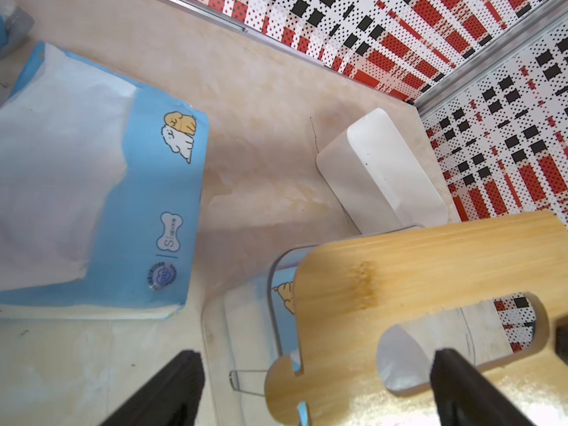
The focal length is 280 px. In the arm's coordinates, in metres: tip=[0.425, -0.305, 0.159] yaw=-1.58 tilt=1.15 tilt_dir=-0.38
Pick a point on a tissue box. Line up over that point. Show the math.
Tissue box: pixel (136, 282)
Spot straight below the gripper: (272, 371)
Gap right in the picture ≈ -0.050 m
Gap up in the picture ≈ 0.039 m
Picture right, in the arm's axes = (cos(yaw), sin(yaw)) = (cos(-1.58), sin(-1.58)) = (-0.009, -1.000)
Picture up, in the arm's axes = (-sin(yaw), cos(yaw)) = (1.000, -0.009)
Move = gap right × picture right + gap up × picture up = -0.050 × (-0.009, -1.000) + 0.039 × (1.000, -0.009) = (0.039, 0.050) m
Goal = tip + move = (0.425, -0.305) + (0.039, 0.050) = (0.464, -0.255) m
Distance to move = √(0.039² + 0.050²) = 0.063 m
Lined up already (within 0.02 m)? 0.063 ≥ 0.02, so no
